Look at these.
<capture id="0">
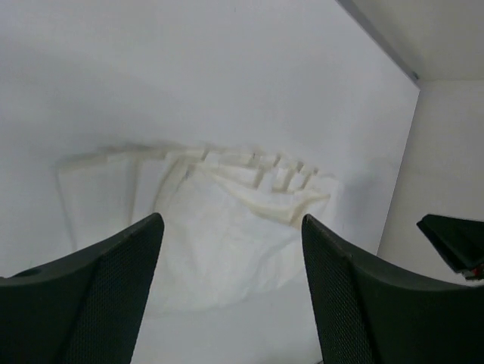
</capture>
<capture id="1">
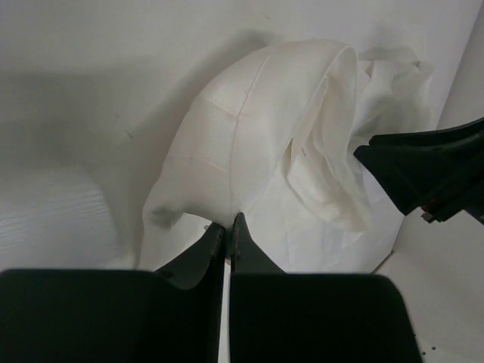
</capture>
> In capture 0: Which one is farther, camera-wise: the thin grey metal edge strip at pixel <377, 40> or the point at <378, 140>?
The point at <378, 140>
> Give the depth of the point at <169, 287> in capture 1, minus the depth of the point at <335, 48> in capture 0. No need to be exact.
-17 inches
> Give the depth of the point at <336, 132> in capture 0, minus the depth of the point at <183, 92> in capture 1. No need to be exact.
14 inches
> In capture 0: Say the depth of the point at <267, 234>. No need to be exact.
18 inches
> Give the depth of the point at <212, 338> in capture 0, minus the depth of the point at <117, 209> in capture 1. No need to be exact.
10 inches
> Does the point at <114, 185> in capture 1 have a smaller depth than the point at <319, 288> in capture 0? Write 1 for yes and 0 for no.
0
